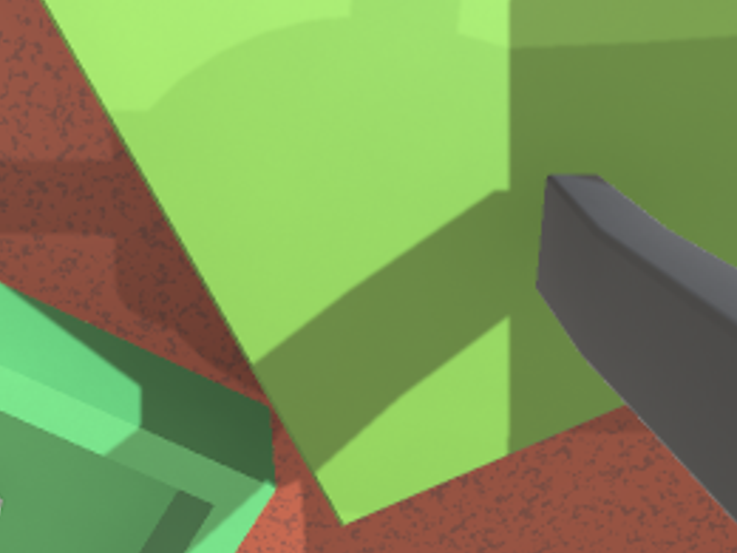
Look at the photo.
Question: Give me the range from the camera to pixel column 313, row 497.
Answer: 228mm

Question: What's the depth of pixel column 401, row 324 in this frame?
Answer: 177mm

Question: Less than 90mm from the camera: is that where pixel column 511, row 250 is?
Answer: no

Question: Which one is closer to the lens, pixel column 361, row 177 or pixel column 239, row 415, in this image?
Answer: pixel column 361, row 177

Question: How much distance separates the camera from pixel column 403, row 426?
Answer: 185mm

